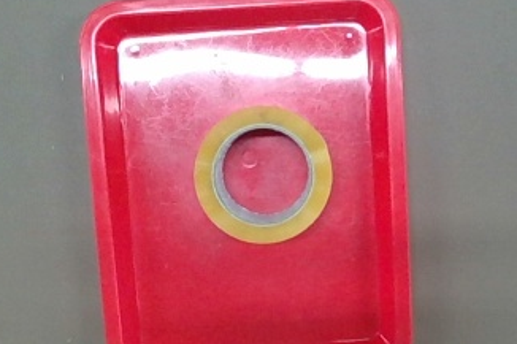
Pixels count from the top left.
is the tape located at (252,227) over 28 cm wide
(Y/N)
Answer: N
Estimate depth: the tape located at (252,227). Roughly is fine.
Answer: Roughly 50 cm.
